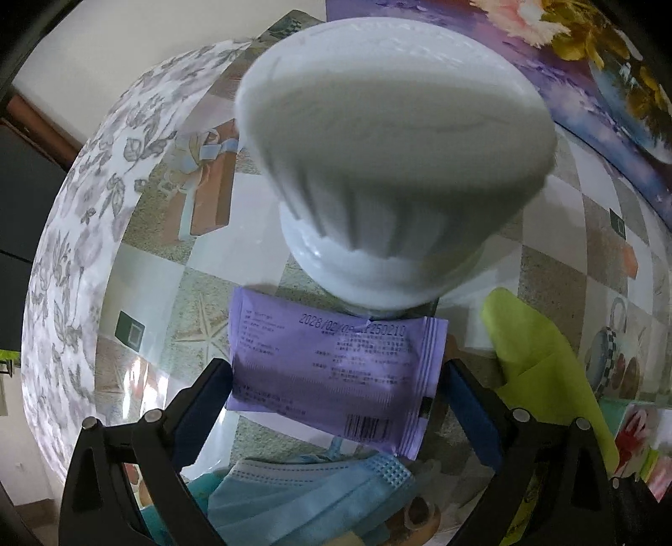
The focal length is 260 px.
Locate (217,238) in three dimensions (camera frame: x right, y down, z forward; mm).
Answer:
(-69, -30, 138)

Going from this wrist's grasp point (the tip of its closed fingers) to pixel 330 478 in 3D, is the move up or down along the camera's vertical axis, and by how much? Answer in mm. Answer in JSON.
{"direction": "down", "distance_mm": 50}

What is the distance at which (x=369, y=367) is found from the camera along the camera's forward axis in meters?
0.099

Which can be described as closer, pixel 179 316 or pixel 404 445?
pixel 404 445

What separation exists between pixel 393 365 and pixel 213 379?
7.3 centimetres

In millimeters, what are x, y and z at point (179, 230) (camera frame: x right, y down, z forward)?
(-99, -37, 141)

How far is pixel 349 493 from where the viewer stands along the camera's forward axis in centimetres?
8.2

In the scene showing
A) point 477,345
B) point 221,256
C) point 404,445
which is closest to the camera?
point 404,445

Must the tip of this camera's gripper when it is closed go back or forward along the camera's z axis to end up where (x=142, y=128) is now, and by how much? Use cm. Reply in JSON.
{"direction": "forward", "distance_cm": 5.0}

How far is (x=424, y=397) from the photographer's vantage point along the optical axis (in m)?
0.096

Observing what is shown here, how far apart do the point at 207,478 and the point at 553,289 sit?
0.227 m

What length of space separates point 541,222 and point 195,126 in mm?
251

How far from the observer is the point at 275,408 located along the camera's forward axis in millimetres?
98

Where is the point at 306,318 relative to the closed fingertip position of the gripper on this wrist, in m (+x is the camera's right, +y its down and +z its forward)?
(-0.012, -0.022, -0.019)

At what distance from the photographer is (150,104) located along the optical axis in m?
0.190

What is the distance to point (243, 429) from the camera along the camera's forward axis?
0.117 metres

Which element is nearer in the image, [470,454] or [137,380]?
[470,454]

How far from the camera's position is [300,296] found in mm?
127

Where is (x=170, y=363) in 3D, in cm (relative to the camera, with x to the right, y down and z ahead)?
(-9.8, 4.5, 12.7)

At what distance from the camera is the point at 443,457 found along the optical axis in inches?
4.08

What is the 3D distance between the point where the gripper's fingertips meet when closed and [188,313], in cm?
8.7

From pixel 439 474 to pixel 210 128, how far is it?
27.0cm

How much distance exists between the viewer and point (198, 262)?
5.38 inches

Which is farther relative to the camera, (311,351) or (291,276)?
(291,276)

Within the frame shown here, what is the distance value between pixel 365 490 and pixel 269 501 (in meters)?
0.044

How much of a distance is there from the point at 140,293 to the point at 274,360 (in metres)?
0.110

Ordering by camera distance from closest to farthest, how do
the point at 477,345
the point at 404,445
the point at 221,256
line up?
the point at 404,445 → the point at 477,345 → the point at 221,256
